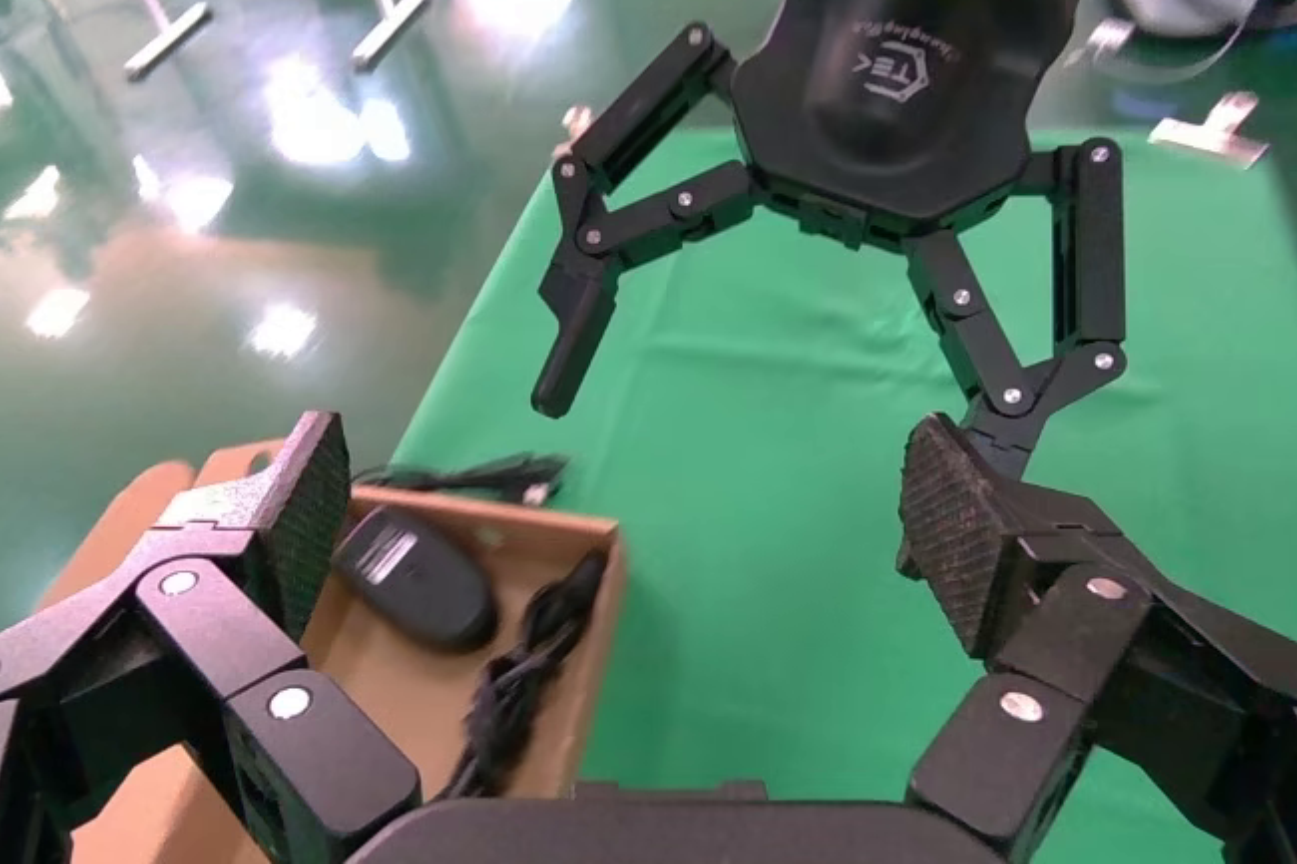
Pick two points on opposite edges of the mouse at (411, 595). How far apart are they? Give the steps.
Physical size: about 5.9 cm
Opposite edges: (389, 624), (452, 544)
Size in the image = sqrt((452 - 389)^2 + (624 - 544)^2) = 102 px
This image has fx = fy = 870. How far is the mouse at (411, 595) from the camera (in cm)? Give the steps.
Distance from the camera = focal length * physical size / size in the image = 870 * 5.9 / 102 = 50.3 cm
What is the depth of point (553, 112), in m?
2.31
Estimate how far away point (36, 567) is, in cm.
65.3
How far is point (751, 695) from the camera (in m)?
0.46
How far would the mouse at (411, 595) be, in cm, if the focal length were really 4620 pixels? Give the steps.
Distance from the camera = focal length * physical size / size in the image = 4620 * 5.9 / 102 = 267.2 cm
